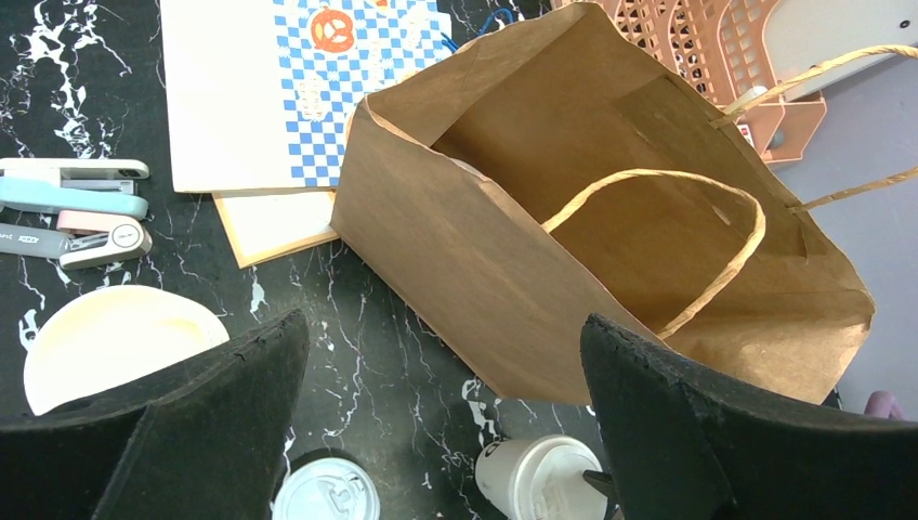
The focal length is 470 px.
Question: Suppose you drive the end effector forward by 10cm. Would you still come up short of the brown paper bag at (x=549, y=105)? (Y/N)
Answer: Y.

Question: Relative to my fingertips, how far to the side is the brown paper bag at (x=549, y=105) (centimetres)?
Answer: Centering the tool tip on the brown paper bag at (x=549, y=105) calls for a sideways translation of 6cm to the right.

